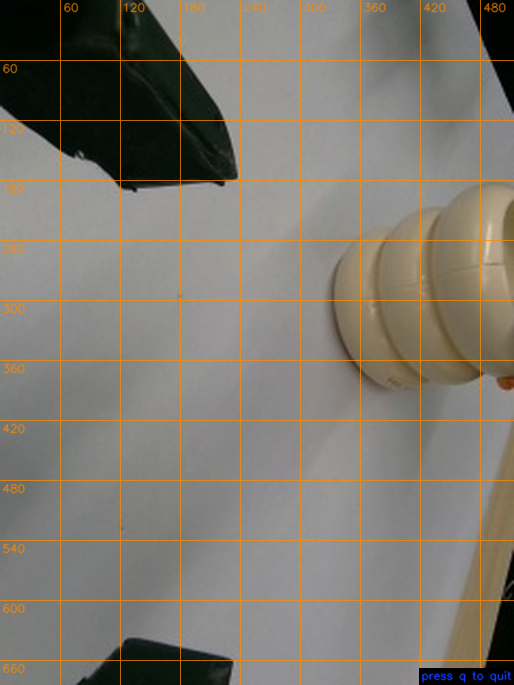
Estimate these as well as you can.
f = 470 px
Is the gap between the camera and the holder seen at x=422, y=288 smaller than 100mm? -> no
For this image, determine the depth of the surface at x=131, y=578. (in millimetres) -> 179
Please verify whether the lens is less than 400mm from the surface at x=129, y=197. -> yes
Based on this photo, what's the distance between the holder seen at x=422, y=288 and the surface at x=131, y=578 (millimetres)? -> 188
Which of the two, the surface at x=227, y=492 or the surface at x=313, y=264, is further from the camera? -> surface at x=313, y=264
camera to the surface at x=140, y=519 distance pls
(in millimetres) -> 186
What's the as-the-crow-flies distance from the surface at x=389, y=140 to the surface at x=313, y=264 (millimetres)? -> 150
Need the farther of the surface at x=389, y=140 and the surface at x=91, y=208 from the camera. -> surface at x=389, y=140
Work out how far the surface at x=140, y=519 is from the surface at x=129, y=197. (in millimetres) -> 139
